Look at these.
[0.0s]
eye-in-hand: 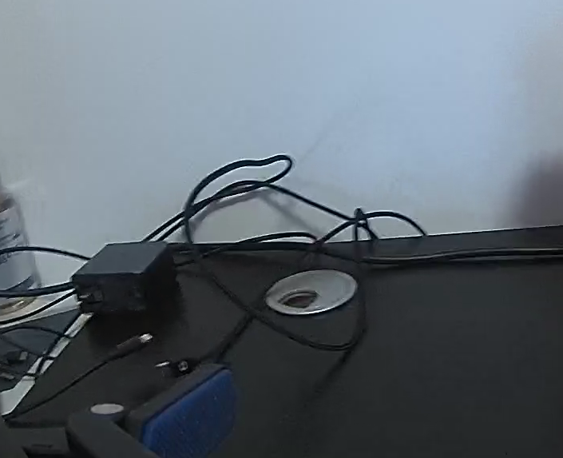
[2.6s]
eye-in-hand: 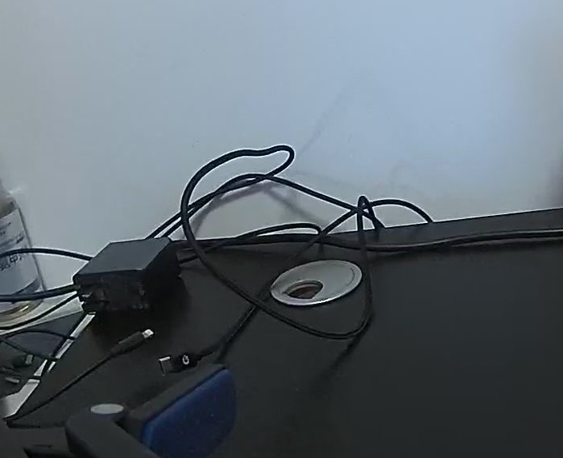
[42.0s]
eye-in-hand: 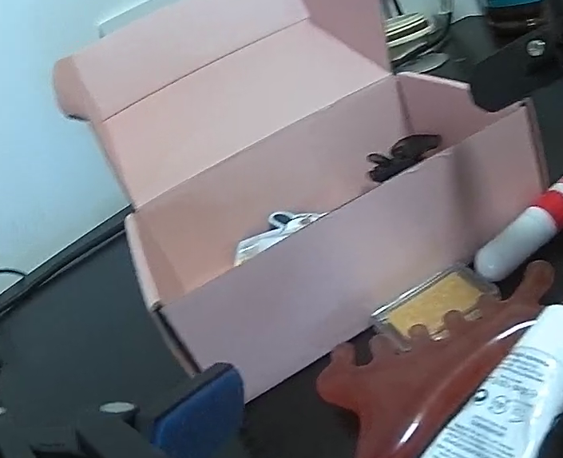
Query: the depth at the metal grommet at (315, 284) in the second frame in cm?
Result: about 37.3 centimeters
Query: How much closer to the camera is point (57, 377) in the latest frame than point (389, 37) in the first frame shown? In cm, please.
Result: 9.8 centimeters
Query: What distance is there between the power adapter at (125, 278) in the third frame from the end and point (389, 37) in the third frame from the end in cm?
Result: about 25.3 centimeters
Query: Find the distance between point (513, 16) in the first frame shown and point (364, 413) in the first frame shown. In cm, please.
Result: about 30.3 centimeters
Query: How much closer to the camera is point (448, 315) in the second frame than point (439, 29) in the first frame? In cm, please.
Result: 10.0 centimeters
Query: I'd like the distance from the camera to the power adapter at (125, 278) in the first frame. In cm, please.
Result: about 38.6 centimeters
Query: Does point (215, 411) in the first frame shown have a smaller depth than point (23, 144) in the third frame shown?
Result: yes
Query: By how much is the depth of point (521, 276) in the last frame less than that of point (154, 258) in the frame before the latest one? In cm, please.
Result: 17.0 centimeters
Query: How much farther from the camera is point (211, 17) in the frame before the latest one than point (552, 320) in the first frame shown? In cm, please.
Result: 14.2 centimeters
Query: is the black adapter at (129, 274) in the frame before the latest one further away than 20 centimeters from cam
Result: yes
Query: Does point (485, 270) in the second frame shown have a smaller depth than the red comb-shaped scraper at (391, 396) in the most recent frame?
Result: no
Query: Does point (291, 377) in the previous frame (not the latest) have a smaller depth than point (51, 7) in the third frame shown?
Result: yes
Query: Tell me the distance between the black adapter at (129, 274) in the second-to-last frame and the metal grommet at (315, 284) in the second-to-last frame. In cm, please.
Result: about 12.1 centimeters
